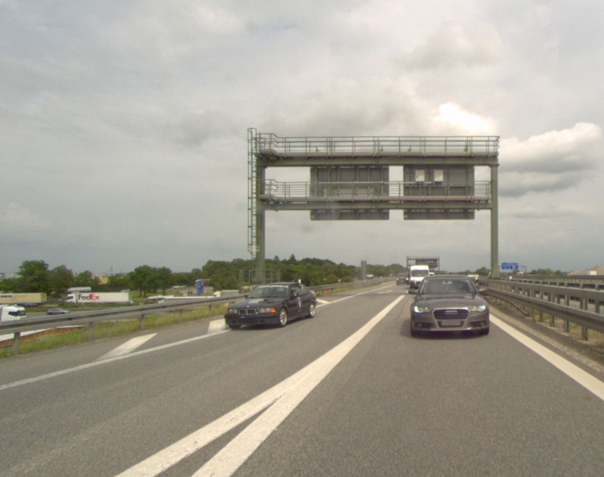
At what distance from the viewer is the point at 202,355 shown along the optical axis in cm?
1042

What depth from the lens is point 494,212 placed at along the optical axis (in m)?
26.4

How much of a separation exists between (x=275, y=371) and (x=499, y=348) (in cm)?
444

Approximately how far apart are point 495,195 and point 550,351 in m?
21.0

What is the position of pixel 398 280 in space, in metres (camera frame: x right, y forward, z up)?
(13.99, 62.12, -5.87)

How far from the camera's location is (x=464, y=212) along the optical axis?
91.6 ft

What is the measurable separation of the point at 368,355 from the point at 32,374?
20.6 ft

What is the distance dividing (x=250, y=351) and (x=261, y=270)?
60.1ft

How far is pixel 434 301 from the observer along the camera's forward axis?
436 inches

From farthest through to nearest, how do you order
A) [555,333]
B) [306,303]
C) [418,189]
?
[418,189], [306,303], [555,333]

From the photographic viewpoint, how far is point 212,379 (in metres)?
7.76

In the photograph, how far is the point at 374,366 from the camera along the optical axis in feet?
25.0

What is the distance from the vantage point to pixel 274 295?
1597cm

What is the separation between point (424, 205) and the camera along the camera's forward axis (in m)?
29.6

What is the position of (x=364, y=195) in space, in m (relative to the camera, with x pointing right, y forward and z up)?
(4.31, 29.62, 2.93)

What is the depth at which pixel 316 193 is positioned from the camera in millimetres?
30793

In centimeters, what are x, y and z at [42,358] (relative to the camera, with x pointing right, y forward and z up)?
(-581, 1213, -286)

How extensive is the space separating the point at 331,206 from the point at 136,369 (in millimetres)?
21188

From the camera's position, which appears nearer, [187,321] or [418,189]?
[187,321]

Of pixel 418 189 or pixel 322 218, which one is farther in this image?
pixel 322 218

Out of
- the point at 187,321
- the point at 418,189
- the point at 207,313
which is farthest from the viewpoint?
the point at 418,189

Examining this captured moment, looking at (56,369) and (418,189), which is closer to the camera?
(56,369)

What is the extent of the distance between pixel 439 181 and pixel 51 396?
26.3 metres
